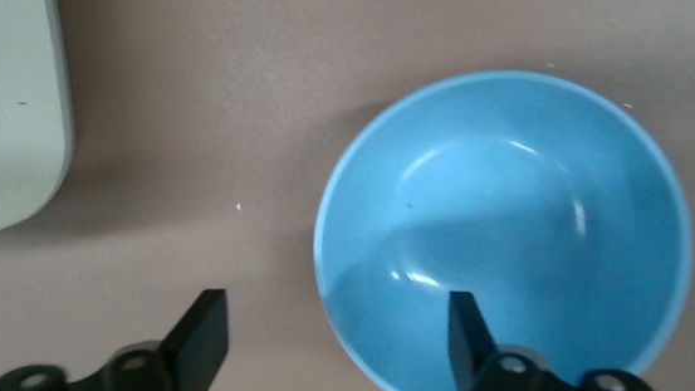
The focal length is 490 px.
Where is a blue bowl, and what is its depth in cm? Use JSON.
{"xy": [507, 186], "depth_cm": 20.9}
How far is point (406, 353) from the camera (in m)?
0.192
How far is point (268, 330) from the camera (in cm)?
23.6
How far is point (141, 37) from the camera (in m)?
0.223
